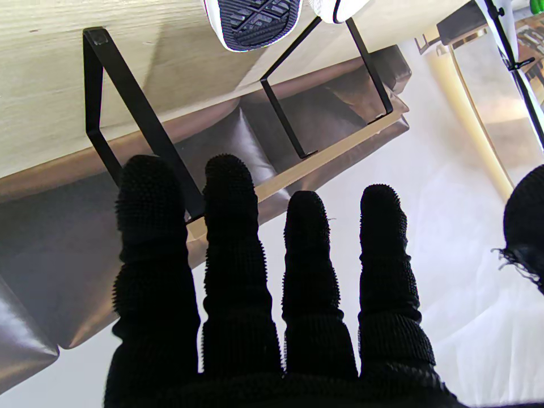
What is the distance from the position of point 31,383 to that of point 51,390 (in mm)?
24

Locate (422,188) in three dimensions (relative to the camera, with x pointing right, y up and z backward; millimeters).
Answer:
(351, 36, -701)

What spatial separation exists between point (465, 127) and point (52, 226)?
3.130 ft

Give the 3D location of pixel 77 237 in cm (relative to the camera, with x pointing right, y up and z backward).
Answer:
(-26.1, -4.4, -43.1)

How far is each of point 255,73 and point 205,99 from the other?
0.292 feet

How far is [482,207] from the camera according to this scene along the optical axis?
773 millimetres

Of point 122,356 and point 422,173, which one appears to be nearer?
point 122,356

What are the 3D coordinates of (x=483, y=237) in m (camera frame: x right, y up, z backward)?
(0.531, -0.083, -0.745)

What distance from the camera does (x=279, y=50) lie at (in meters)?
0.442

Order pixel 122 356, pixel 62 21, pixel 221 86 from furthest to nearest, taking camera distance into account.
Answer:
pixel 221 86, pixel 62 21, pixel 122 356

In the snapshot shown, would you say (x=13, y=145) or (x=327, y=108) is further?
(x=327, y=108)

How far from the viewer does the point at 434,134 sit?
30.11 inches

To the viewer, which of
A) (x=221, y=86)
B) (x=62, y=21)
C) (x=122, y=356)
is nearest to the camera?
(x=122, y=356)

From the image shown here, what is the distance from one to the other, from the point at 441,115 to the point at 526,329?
0.578 meters

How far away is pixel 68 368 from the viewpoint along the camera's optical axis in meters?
0.405

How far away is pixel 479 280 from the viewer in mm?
700

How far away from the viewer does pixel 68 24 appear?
0.210 metres

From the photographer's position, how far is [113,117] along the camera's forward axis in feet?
1.255

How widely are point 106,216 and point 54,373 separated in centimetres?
20.4

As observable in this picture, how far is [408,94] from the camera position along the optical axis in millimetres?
760

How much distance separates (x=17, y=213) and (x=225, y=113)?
326 mm

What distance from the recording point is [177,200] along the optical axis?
98mm

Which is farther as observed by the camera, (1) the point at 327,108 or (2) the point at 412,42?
(2) the point at 412,42
